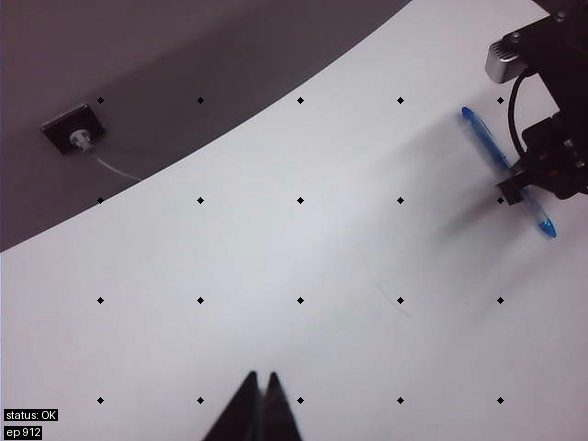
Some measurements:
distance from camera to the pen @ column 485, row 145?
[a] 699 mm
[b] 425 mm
[b] 425 mm
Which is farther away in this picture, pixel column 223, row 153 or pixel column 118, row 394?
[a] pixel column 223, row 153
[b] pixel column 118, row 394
[a] pixel column 223, row 153
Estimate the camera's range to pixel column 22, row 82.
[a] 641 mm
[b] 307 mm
[a] 641 mm
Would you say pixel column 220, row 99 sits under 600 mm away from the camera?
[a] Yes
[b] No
[b] No
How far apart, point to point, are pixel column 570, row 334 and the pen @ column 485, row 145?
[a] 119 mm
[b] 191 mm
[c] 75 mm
[b] 191 mm
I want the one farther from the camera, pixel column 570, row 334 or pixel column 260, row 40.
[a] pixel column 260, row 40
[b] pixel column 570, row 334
[a] pixel column 260, row 40
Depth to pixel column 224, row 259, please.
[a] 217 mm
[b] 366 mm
[b] 366 mm
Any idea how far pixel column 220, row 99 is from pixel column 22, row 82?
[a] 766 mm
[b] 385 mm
[b] 385 mm
